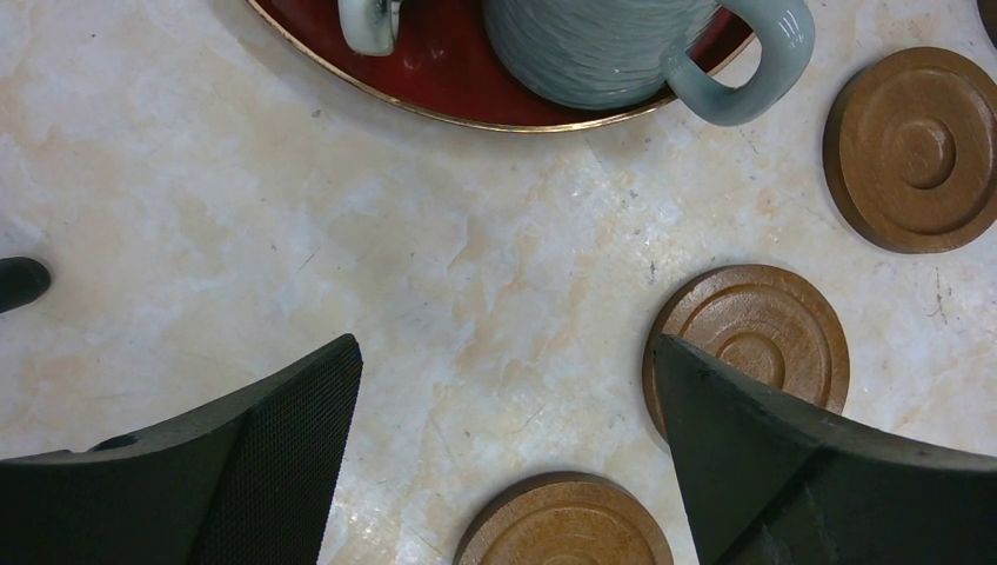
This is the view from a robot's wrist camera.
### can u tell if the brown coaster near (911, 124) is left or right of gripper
Right

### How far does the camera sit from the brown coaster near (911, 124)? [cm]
27.1 cm

